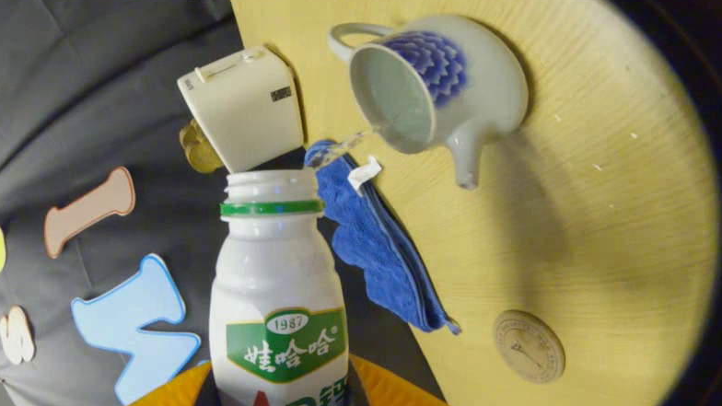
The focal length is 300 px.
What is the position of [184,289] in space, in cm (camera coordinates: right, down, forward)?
(-32.4, 18.3, 45.5)

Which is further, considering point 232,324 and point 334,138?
point 334,138

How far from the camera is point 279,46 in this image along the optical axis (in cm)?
39.1

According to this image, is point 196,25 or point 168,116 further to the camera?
point 168,116

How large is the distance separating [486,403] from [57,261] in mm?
981

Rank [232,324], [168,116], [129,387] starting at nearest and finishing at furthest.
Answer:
[232,324] → [129,387] → [168,116]

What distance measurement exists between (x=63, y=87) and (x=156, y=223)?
39.6cm

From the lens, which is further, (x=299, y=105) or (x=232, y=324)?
(x=299, y=105)

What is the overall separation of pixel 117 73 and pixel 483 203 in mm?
655

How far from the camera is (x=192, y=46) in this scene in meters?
0.460

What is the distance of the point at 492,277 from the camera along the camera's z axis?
278 mm

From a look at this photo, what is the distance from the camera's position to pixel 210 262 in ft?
1.580

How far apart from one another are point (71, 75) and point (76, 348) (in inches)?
27.37

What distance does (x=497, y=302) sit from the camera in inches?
11.09

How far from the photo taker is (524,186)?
0.195 metres

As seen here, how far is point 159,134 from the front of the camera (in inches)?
20.92

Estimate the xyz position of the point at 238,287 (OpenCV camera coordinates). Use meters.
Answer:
(-0.041, 0.033, 0.089)

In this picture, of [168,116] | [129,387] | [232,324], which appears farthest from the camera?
[168,116]

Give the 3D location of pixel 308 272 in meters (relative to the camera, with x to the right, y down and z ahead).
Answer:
(-0.018, 0.027, 0.098)

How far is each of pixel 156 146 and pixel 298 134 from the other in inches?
12.99

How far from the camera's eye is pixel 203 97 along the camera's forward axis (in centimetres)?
33.3

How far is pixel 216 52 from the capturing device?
504mm

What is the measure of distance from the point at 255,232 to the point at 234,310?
32 millimetres
